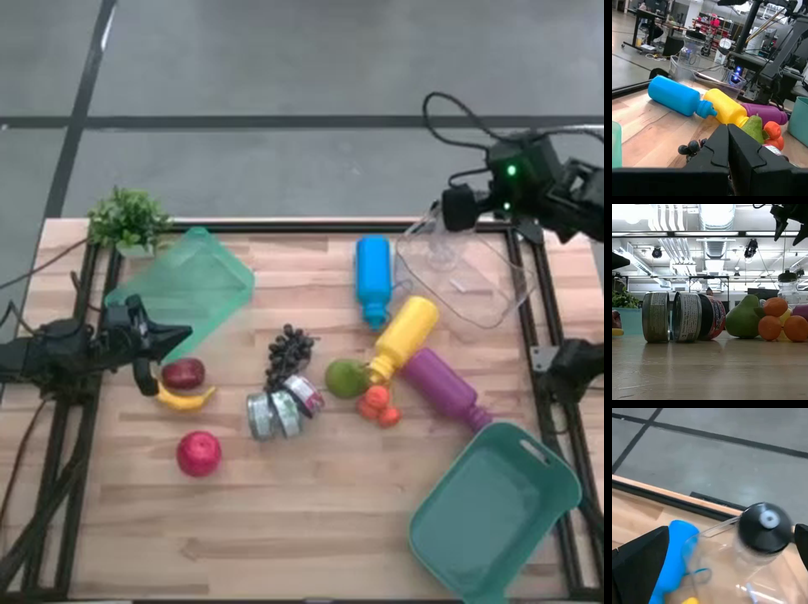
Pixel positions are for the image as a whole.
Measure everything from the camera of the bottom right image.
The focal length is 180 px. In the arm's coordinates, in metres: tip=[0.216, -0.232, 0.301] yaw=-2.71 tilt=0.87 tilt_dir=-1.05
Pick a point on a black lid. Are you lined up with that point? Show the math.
Black lid: at (765, 523)
Going straight down, the gripper lands at: (740, 583)
Offset right in the image ≈ 0.039 m
Offset up in the image ≈ 0.061 m
Image right, in the arm's axes = (cos(yaw), sin(yaw)) = (cos(-2.71), sin(-2.71)) = (-0.908, -0.418)
Image up, in the arm's axes = (-sin(yaw), cos(yaw)) = (0.418, -0.908)
Move = offset right × image right + offset up × image up = 0.039 × (-0.908, -0.418) + 0.061 × (0.418, -0.908) = (-0.010, -0.072) m
Goal = tip + move = (0.216, -0.232) + (-0.010, -0.072) = (0.206, -0.304) m
Length of the move = √((-0.010)² + (-0.072)²) = 0.073 m
Lined up (within 0.02 m)? 0.073 ≥ 0.02, so no
